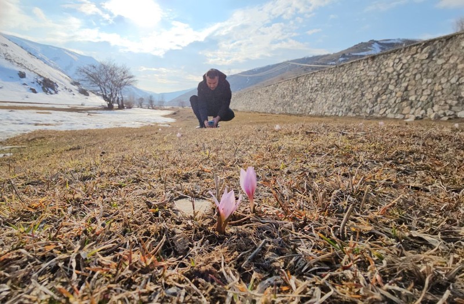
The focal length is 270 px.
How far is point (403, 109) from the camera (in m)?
5.501
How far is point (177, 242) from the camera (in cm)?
117.4
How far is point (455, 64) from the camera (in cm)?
473.9
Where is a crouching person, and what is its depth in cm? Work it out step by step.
Pixel: (212, 100)
Endpoints: (210, 127), (215, 69)
Span in the image = √((215 − 210)² + (127 − 69)²) = 58 px
Actual span ≈ 92.0 cm
Depth = focal length × actual span ÷ span in the image = 270 × 92.0 ÷ 58 = 428.3 cm
